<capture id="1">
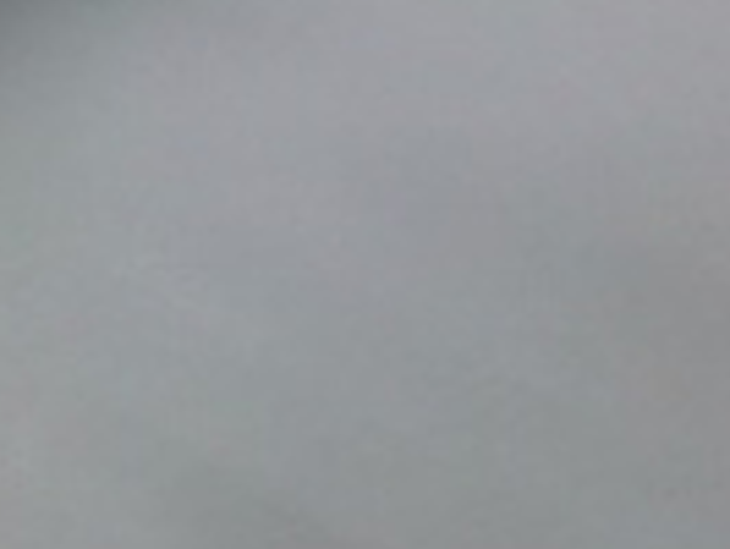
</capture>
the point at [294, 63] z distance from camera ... 22.3 centimetres
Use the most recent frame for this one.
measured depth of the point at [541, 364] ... 18.1 centimetres
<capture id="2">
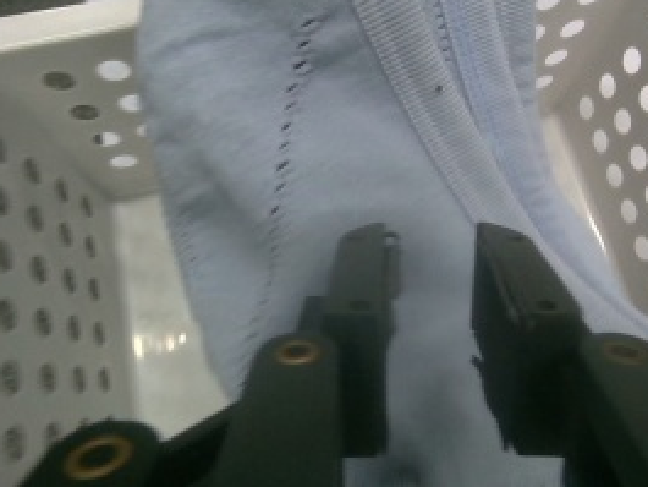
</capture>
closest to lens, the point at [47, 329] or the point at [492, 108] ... the point at [492, 108]
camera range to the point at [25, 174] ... 15.9 centimetres
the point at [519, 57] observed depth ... 12.4 centimetres
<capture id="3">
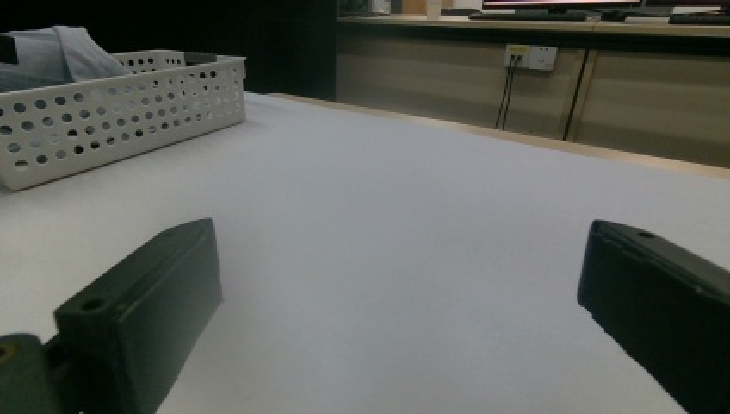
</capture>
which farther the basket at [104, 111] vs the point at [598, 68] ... the point at [598, 68]
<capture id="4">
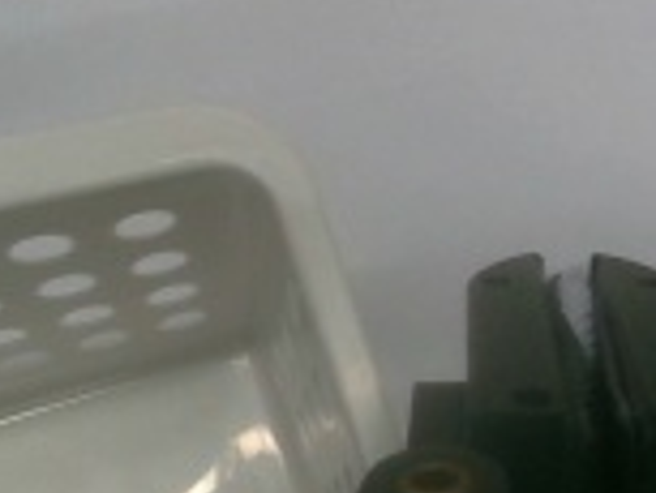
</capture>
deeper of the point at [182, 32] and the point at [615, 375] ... the point at [182, 32]
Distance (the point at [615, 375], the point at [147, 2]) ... 18.2 centimetres
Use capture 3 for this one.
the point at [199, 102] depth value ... 44.7 centimetres
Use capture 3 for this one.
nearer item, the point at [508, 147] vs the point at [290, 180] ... the point at [290, 180]
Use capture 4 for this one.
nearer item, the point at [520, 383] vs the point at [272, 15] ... the point at [520, 383]
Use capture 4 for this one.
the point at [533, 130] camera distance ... 23.3 centimetres
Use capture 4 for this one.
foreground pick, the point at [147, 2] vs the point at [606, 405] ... the point at [606, 405]
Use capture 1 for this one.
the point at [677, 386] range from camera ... 17.8 centimetres
